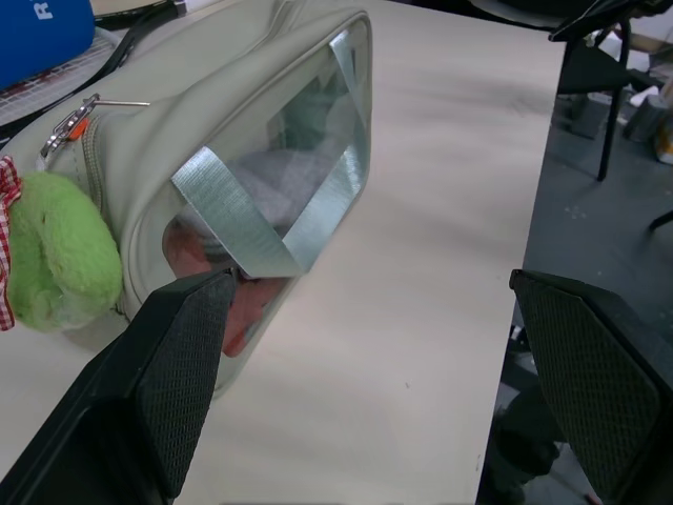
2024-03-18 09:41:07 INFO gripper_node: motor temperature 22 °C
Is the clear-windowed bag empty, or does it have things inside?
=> The bag has things inside it.
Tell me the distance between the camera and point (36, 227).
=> 0.138 metres
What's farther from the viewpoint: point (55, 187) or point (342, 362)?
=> Point (342, 362)
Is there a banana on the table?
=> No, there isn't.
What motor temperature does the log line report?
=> 22 °C
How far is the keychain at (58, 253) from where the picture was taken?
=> 0.133 metres
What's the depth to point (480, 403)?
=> 0.248 metres
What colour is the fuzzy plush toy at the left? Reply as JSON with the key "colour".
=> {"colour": "green"}
